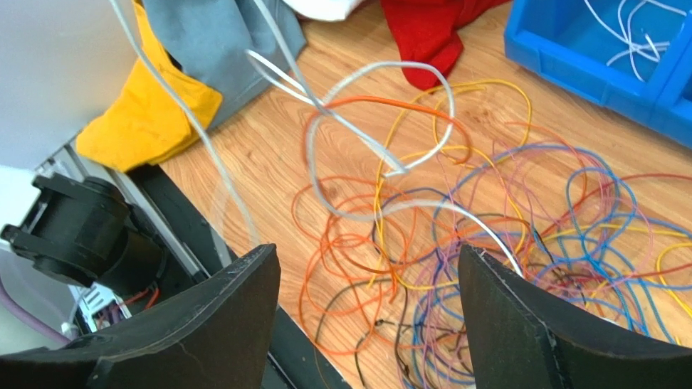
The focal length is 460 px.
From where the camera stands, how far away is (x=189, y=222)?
0.547 meters

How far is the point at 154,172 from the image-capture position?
609 mm

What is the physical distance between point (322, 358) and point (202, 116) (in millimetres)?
330

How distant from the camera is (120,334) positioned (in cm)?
8.1

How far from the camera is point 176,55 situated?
1.786 feet

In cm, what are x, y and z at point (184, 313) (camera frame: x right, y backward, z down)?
(-3.2, -9.2, 2.4)

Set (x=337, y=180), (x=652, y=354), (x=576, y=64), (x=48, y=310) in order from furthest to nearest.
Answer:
1. (x=48, y=310)
2. (x=337, y=180)
3. (x=576, y=64)
4. (x=652, y=354)

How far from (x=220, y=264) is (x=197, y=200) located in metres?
0.089

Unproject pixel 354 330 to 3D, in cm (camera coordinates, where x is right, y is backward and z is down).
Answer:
(0.8, -40.0, 11.9)

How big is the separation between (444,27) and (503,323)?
18.69 inches

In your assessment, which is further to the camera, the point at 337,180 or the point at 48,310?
the point at 48,310

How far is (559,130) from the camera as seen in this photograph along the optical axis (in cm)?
42.6

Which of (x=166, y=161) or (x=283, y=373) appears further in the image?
(x=166, y=161)

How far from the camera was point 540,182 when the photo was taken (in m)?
0.406

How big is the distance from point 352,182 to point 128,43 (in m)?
0.416

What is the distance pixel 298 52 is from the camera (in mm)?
611

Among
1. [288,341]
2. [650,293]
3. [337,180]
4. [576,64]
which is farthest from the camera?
[337,180]

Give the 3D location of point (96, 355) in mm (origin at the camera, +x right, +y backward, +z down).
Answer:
(-34, -64, 22)

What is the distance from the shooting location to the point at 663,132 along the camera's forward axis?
0.360 metres

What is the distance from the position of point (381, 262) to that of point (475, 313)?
0.999 ft

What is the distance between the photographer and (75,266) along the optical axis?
39.1 cm

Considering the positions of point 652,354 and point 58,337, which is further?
point 58,337

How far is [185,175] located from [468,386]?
16.17 inches
